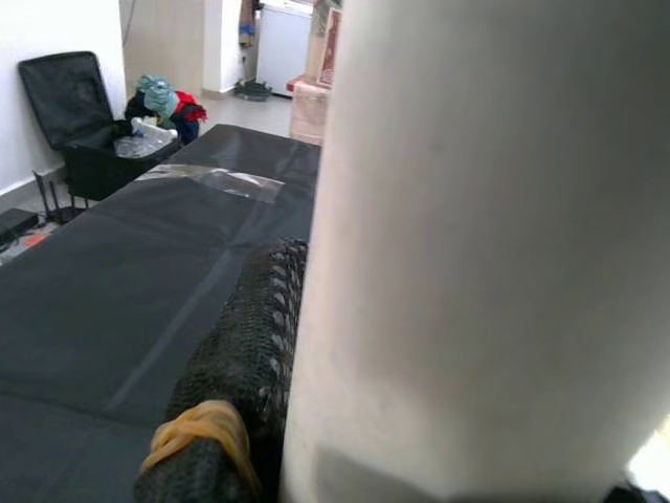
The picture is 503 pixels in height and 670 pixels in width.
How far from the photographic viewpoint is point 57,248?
333 millimetres

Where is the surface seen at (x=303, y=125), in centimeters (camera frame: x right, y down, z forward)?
(-8.7, -32.4, 112.7)

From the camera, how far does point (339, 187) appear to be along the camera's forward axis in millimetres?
61

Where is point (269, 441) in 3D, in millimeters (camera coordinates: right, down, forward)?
(-11, 32, 70)

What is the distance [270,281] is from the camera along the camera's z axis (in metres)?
0.076

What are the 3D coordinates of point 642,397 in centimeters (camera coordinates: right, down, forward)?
(4.4, 2.1, 6.0)

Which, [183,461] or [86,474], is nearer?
[183,461]

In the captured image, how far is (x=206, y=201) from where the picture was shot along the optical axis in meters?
0.440

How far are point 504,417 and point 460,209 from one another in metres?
0.030

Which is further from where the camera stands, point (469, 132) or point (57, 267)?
point (57, 267)

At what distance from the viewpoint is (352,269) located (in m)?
0.060

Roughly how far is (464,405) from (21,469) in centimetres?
22.7

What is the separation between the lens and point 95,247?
13.48 inches

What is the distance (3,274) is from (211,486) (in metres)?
0.321

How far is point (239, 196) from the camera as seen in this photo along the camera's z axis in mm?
465

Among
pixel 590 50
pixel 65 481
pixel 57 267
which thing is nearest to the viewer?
pixel 590 50

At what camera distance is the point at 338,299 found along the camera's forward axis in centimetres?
6.2

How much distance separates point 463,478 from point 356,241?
38 millimetres

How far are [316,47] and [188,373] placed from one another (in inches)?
45.27

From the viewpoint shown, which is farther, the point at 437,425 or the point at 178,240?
the point at 178,240

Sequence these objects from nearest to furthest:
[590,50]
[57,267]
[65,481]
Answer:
[590,50] → [65,481] → [57,267]

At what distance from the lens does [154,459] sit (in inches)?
2.66
